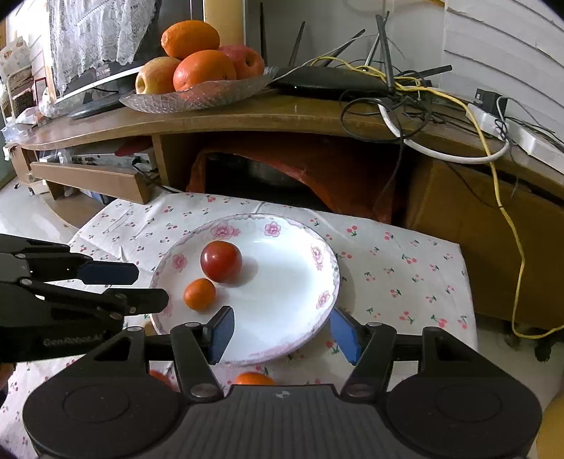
Query: Is the spot at 100,334 less than 0.051 m out from the lens?
Result: No
Query: Is the spot at 257,319 less than 0.14 m out from the lens?
Result: No
Query: Is the spot at 385,313 less than 0.3 m out from the lens?
Result: Yes
Query: Is the spot at 364,92 less than 0.2 m out from the lens?
Result: No
